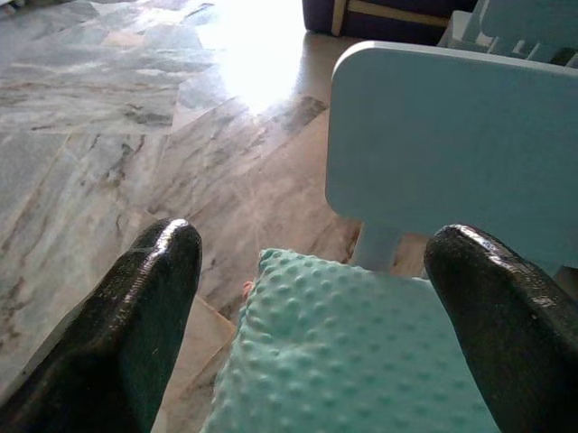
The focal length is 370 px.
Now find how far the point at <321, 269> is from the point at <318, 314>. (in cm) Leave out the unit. 6.2
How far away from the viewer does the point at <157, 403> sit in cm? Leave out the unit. 7.5
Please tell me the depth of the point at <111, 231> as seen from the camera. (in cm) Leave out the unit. 96.9
